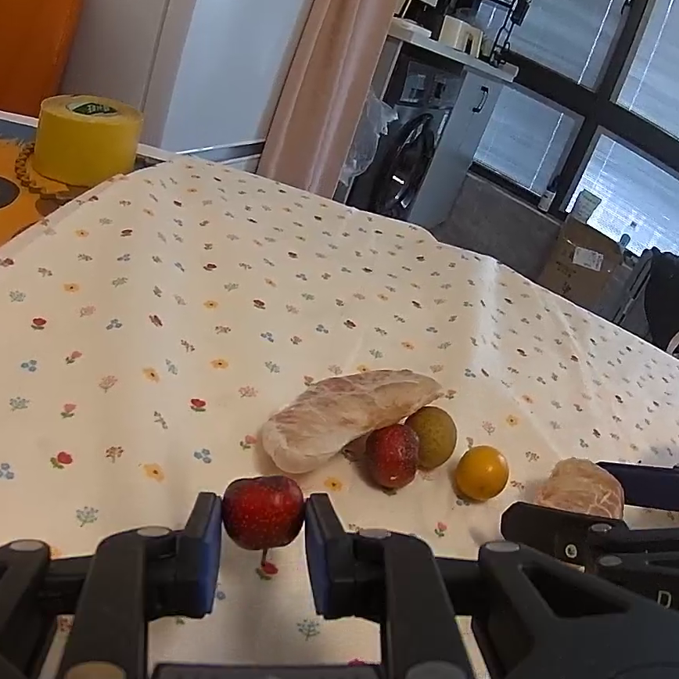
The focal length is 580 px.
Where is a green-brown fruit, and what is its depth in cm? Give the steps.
Location: (435, 427)
Edge pixels: (425, 408), (442, 463)
Apparent size = √((442 − 425)² + (463 − 408)²) = 58 px
Physical size ≈ 2.6 cm
Depth = focal length × physical size / apparent size = 580 × 2.6 / 58 = 26.0 cm
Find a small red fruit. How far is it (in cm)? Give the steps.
Location: (261, 511)
Edge pixels: (260, 477), (266, 548)
Apparent size = √((266 − 260)² + (548 − 477)²) = 71 px
Physical size ≈ 1.9 cm
Depth = focal length × physical size / apparent size = 580 × 1.9 / 71 = 15.5 cm
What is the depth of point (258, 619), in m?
0.17
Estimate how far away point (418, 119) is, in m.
1.68
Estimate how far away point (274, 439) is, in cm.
21.4
